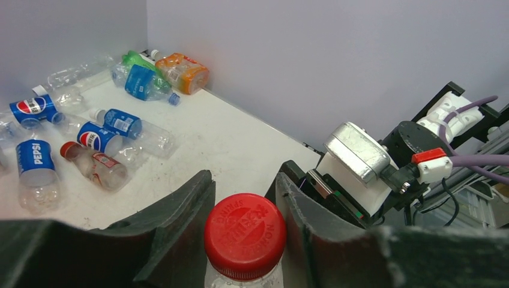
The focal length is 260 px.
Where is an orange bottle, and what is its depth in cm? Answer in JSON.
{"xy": [186, 74], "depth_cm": 77.9}
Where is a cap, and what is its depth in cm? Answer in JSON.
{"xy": [68, 149], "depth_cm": 55.0}
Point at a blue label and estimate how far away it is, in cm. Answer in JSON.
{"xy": [32, 149], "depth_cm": 50.5}
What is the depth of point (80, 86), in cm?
70.2
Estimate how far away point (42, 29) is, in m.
0.59
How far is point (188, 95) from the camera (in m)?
0.81
